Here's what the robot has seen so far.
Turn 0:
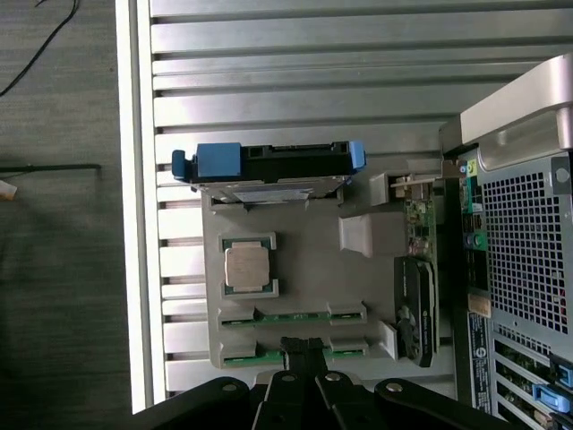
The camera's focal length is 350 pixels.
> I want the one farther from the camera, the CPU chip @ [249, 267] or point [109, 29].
Point [109, 29], it's more distant.
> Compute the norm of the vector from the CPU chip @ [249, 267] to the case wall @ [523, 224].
Around 237 mm, point to point.
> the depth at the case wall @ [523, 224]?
Its depth is about 266 mm.
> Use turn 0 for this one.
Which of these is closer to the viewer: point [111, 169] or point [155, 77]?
Point [155, 77].
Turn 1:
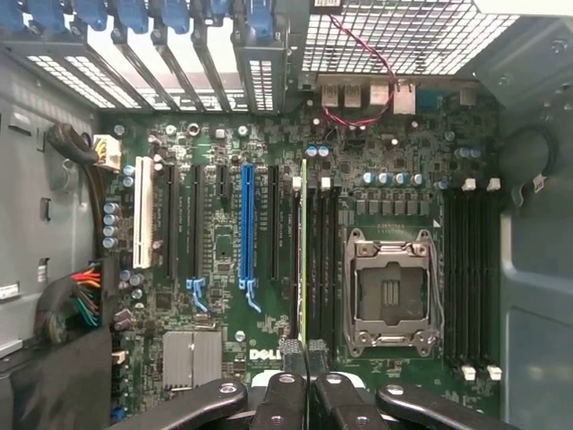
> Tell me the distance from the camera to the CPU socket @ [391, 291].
285 mm.
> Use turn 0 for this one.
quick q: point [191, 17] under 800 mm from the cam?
yes
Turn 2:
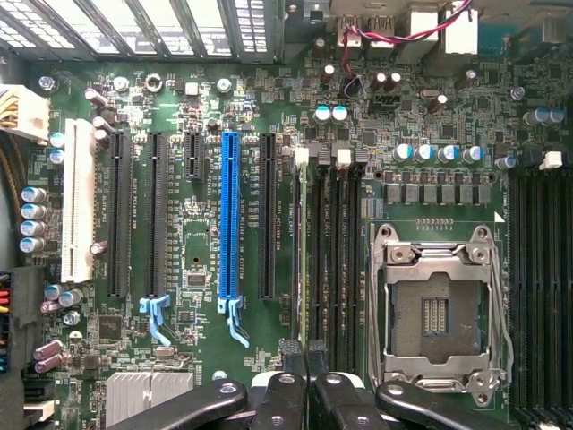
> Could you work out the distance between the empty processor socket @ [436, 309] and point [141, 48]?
Close to 218 mm.
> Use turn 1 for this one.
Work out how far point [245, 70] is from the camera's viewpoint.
Close to 206 mm.
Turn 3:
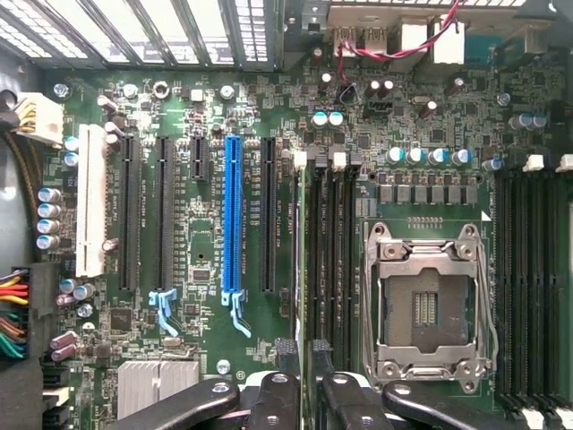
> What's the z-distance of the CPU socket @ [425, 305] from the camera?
It's about 213 mm away.
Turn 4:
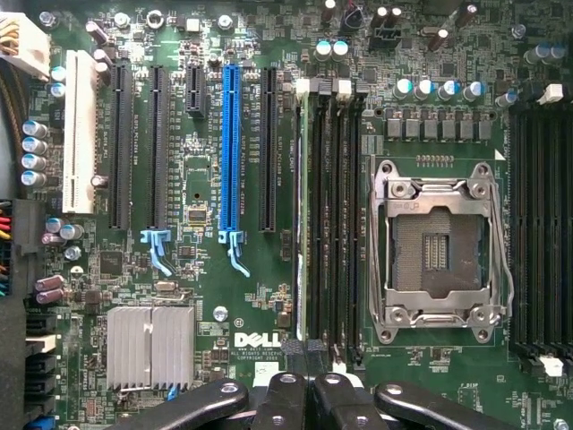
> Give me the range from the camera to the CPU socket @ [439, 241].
Looks like 200 mm.
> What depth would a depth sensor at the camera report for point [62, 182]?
Maybe 197 mm.
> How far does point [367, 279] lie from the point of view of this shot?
Somewhere near 198 mm.
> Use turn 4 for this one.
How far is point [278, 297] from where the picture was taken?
199 mm, roughly.
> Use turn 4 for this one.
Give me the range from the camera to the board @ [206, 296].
198 mm, roughly.
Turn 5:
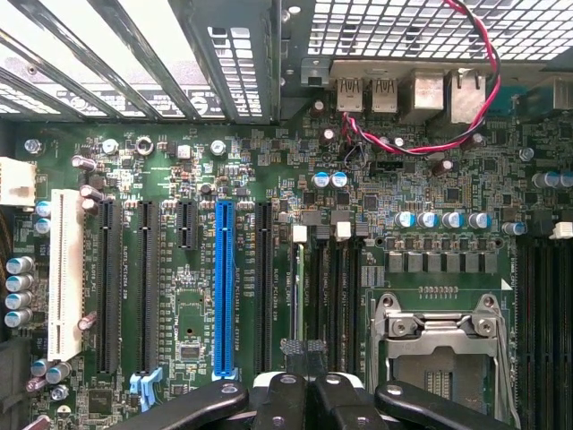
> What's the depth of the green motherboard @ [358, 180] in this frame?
Its depth is about 194 mm.
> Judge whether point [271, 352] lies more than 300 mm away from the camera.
no
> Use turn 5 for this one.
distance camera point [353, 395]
Looks like 90 mm.
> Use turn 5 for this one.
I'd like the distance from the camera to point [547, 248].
Estimated at 190 mm.
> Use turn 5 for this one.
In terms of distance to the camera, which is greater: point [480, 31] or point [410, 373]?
Point [410, 373] is further away.
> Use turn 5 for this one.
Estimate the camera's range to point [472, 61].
It's roughly 160 mm from the lens.
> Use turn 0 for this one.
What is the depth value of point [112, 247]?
Somewhere near 1210 mm.
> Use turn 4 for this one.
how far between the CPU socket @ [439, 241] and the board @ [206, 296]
~135 mm
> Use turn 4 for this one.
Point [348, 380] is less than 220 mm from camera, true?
yes
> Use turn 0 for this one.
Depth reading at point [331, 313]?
Close to 342 mm.
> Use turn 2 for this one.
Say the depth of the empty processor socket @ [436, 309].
Roughly 199 mm.
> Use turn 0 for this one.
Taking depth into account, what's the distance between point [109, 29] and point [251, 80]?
About 1180 mm apart.
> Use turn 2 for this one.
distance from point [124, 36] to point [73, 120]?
The distance is about 51 mm.
